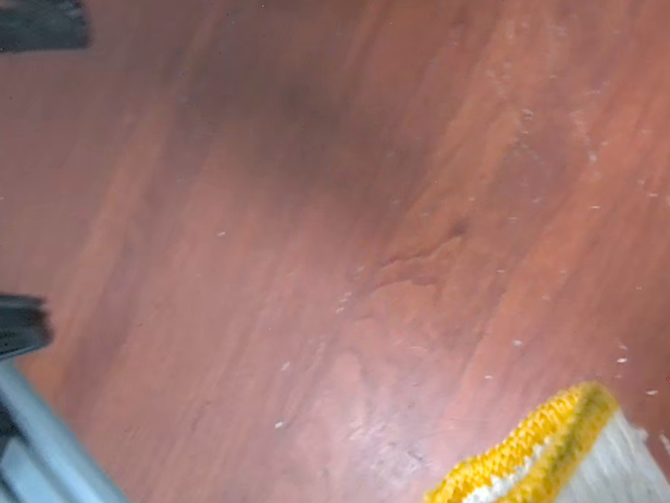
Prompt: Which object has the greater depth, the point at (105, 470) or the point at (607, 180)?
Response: the point at (105, 470)

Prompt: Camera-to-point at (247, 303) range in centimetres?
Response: 28.4 centimetres

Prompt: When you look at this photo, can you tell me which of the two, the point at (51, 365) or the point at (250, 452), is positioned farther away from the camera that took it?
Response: the point at (51, 365)

